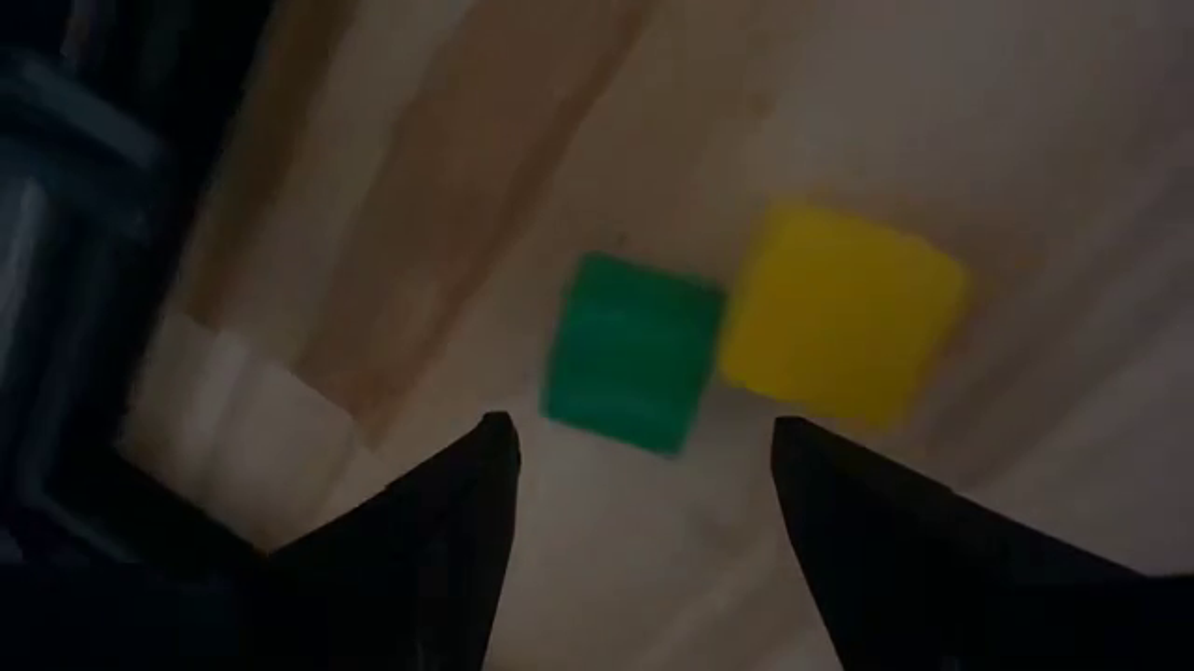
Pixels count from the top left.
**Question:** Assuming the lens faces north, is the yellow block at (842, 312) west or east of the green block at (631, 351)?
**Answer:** east

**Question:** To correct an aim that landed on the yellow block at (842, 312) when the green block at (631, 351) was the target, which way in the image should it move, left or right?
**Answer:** left

